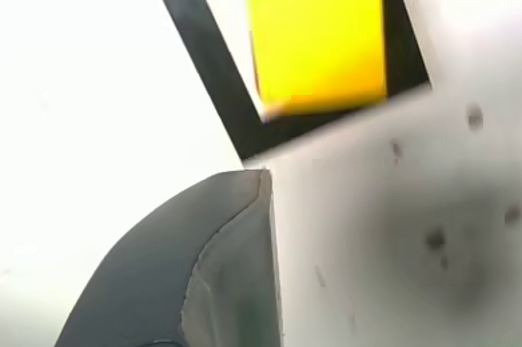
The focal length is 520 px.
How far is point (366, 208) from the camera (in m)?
0.27
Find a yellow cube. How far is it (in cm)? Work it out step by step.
Pixel: (315, 19)
Endpoints: (253, 41), (382, 27)
Size in pixels = √((382 − 253)² + (41 − 27)²) = 130 px
Actual size ≈ 4.7 cm
Distance from the camera = focal length × actual size ÷ size in pixels = 520 × 4.7 ÷ 130 = 18.8 cm
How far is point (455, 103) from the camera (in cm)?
24.4
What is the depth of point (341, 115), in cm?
25.0
